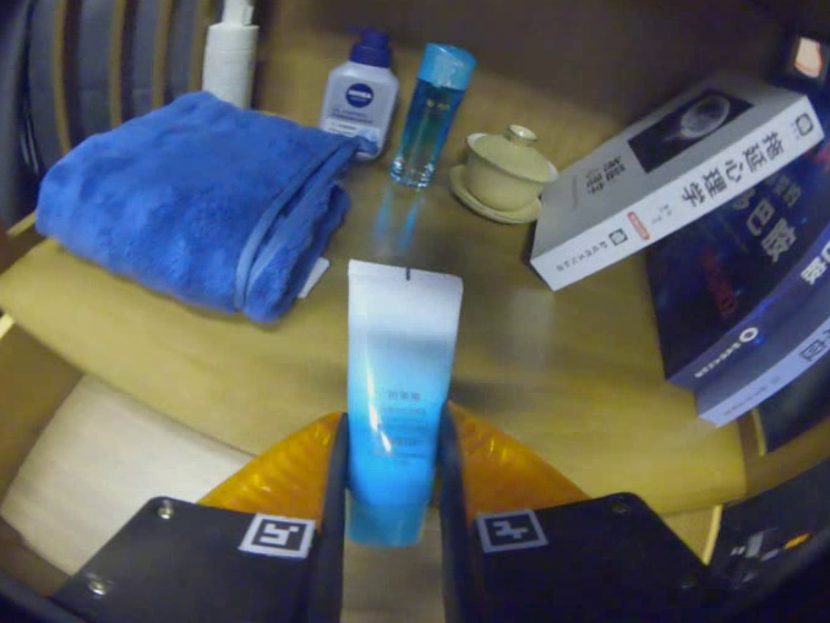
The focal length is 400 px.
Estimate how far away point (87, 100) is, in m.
0.361
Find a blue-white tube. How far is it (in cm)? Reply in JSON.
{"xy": [400, 464], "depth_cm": 11.2}
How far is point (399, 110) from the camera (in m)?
0.352
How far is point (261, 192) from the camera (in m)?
0.184
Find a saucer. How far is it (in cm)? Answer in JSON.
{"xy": [525, 213], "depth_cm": 30.7}
